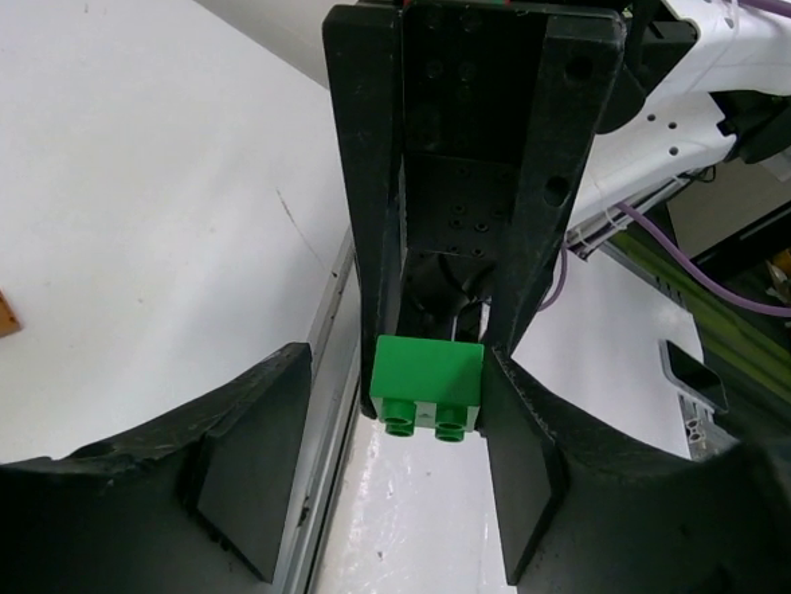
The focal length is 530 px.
Which lateral direction increases the gripper's distance from the small block at pixel (0, 321)?
[A] left
[B] right
[B]
quick one: gripper goes right, does it move away from the green lego at pixel (427, 379)?
[A] No
[B] Yes
[A]
If someone dragged the green lego at pixel (427, 379) to the small block at pixel (0, 321), would that drag bring the object closer to the camera or farther from it?
[A] closer
[B] farther
[B]
